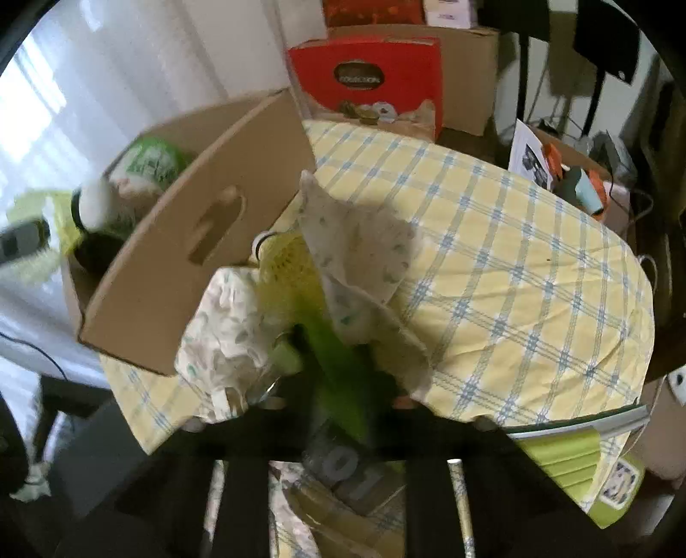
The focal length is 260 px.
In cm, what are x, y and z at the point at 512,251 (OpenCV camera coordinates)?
(13.3, -2.5, 16.7)

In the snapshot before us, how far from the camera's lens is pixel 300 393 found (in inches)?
3.29

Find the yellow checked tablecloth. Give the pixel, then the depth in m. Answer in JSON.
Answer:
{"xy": [515, 266], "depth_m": 0.161}

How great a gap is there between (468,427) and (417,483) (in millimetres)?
28

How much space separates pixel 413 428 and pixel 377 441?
1.1 centimetres

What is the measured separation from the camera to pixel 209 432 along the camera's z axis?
0.06 meters

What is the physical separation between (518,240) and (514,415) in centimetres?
12.9

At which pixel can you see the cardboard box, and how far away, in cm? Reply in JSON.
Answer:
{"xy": [201, 240], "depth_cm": 16.1}

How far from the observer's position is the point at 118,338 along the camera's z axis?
12.0 centimetres

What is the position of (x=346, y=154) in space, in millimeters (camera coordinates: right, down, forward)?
(10, -136, 252)

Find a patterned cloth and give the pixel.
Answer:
(355, 257)

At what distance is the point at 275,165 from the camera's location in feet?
0.65

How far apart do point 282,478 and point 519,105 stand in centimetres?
88.3

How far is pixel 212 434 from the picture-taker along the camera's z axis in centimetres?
6.1

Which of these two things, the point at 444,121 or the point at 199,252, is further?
the point at 444,121

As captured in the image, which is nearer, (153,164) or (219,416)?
(219,416)

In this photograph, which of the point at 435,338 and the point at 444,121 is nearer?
the point at 435,338

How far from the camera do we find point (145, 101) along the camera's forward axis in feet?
0.90

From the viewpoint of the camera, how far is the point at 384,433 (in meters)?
0.07

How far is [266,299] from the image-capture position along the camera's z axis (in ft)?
0.53
